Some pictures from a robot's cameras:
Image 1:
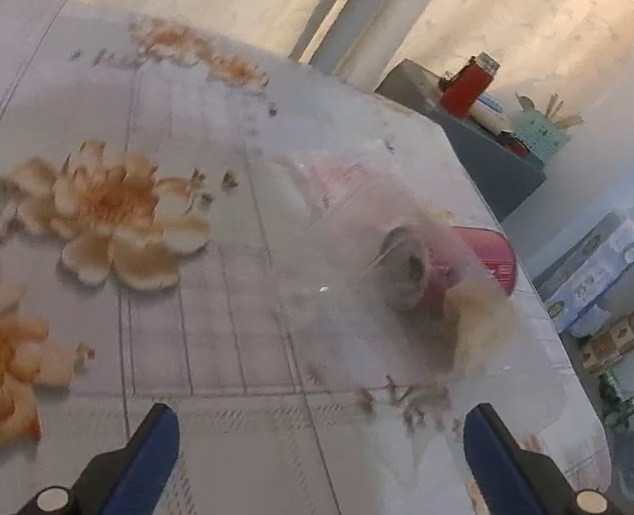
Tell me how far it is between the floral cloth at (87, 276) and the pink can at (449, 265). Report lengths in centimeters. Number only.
22.4

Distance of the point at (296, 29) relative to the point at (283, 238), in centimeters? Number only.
88.6

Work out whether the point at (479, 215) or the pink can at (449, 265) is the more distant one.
point at (479, 215)

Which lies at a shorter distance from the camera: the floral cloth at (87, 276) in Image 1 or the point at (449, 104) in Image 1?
floral cloth at (87, 276) in Image 1

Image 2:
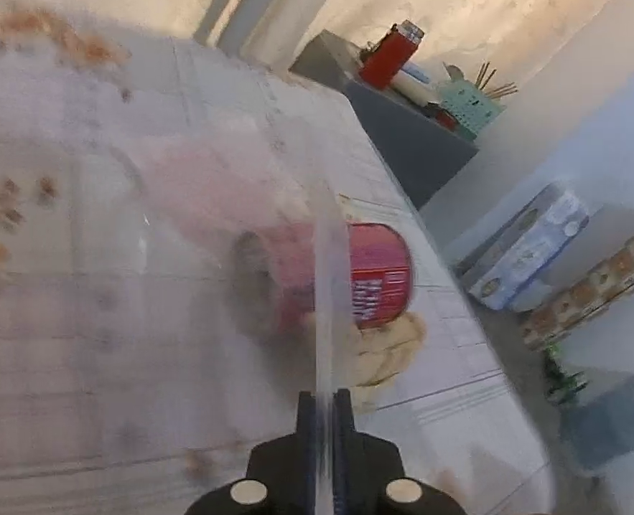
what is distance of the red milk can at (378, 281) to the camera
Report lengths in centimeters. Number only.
24.5

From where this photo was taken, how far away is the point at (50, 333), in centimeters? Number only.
18.0

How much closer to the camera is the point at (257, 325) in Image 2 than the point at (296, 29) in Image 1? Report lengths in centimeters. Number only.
73.9

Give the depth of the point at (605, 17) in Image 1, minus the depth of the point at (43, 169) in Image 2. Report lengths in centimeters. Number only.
83.0

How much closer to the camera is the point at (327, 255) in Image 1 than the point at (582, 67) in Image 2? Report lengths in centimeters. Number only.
78.1

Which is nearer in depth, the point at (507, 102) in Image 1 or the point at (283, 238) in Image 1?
point at (283, 238) in Image 1

